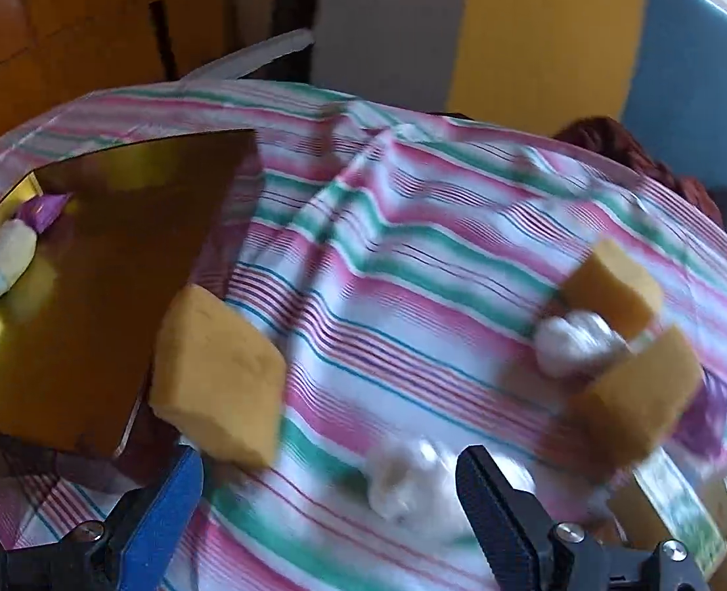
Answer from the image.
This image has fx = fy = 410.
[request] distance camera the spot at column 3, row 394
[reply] I'd say 19.4cm.
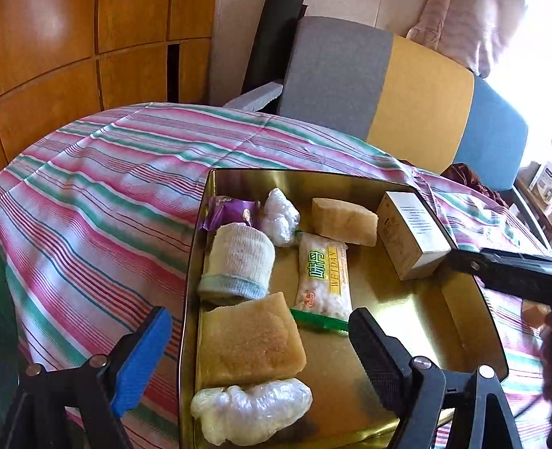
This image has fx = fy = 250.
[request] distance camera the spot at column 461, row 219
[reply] I'd say 39.1cm.
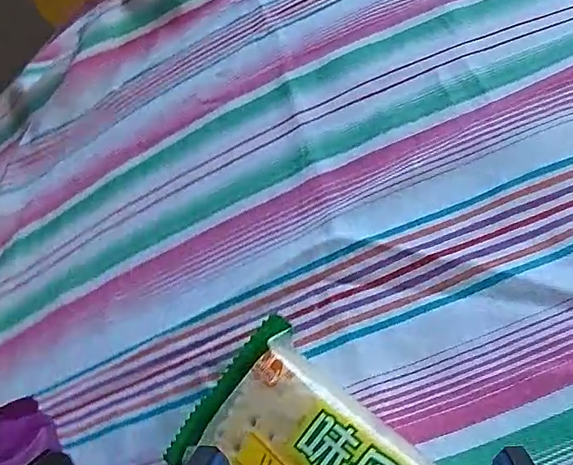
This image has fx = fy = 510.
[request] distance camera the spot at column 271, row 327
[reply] I'd say 16.2cm.
